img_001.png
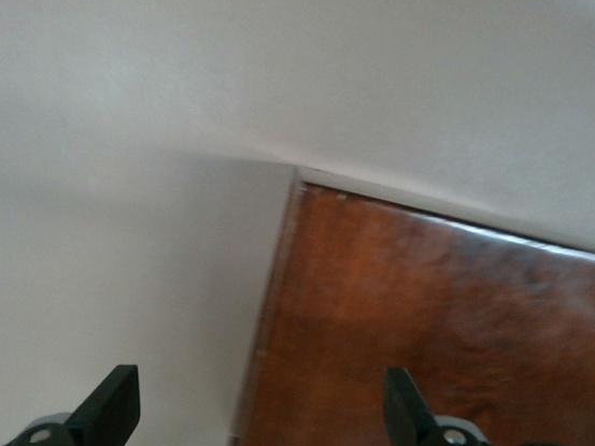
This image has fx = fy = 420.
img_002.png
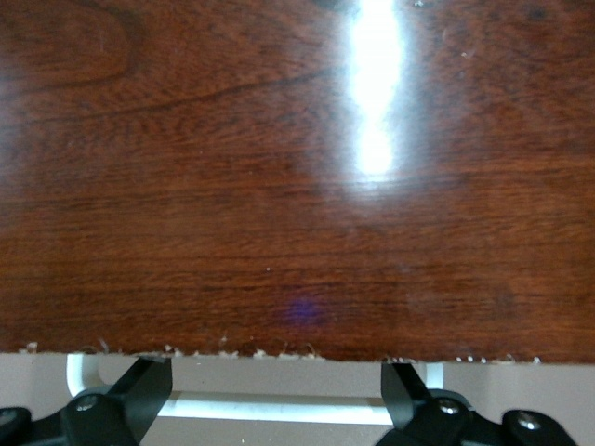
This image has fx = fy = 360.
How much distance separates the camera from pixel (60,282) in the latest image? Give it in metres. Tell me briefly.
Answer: Roughly 0.115 m from the viewpoint.
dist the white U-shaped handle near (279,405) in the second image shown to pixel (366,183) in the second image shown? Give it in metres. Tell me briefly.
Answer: Straight line: 0.137 m.
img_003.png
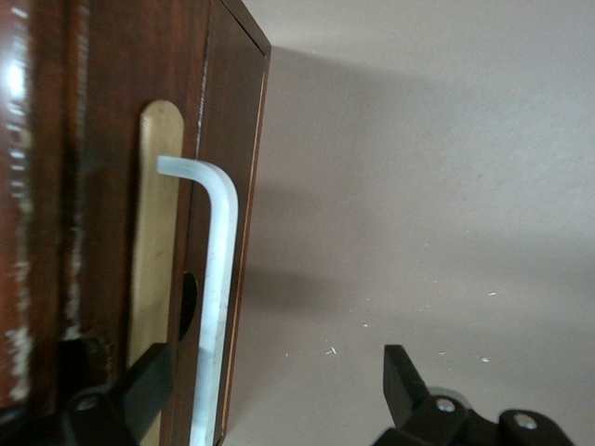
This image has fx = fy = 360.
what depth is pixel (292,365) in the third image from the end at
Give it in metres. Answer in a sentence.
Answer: I'd estimate 0.269 m.
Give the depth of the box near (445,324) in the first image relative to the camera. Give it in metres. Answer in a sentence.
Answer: It's about 0.266 m away.
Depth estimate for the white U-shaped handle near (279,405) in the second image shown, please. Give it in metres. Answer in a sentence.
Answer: The camera is 0.189 m from the white U-shaped handle near (279,405) in the second image shown.
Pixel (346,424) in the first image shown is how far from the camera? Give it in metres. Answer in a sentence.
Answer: I'd say 0.278 m.
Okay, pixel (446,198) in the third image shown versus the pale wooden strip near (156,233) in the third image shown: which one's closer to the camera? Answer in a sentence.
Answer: The nearer one is the pale wooden strip near (156,233) in the third image shown.
